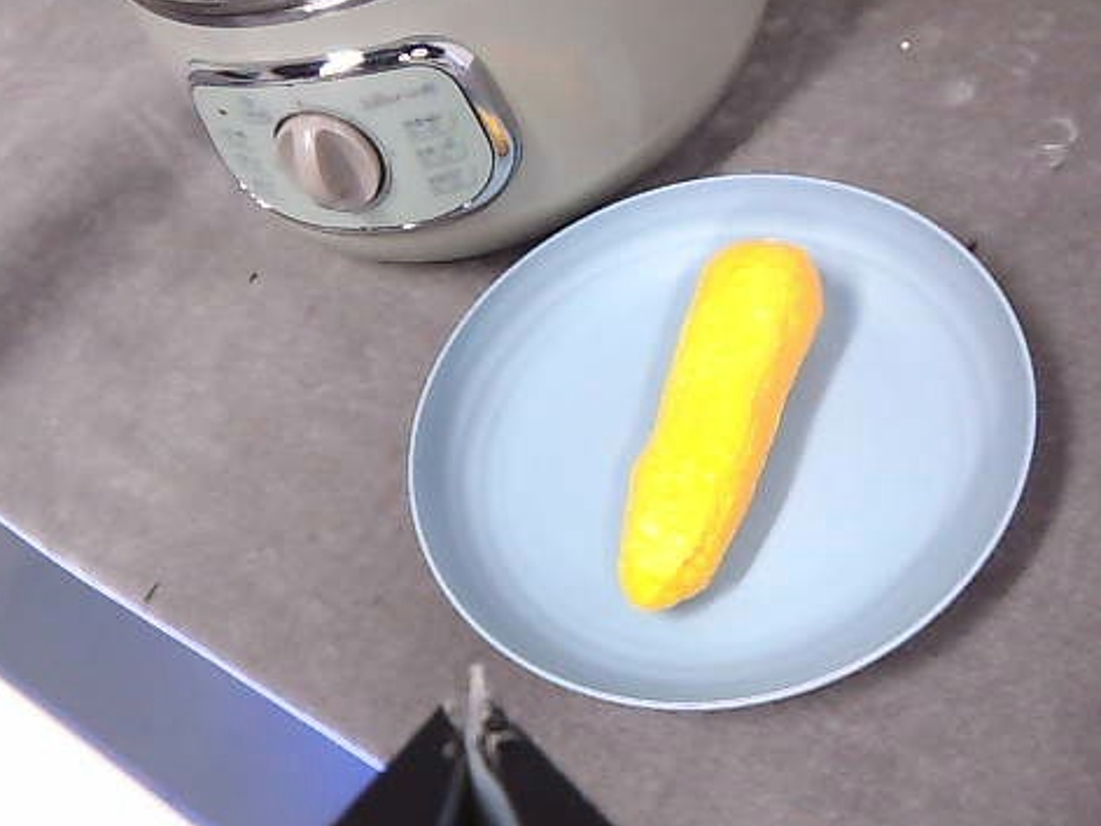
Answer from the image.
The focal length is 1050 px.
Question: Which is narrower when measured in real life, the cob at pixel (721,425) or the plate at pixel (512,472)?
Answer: the cob

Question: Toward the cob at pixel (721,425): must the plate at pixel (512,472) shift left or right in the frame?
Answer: right

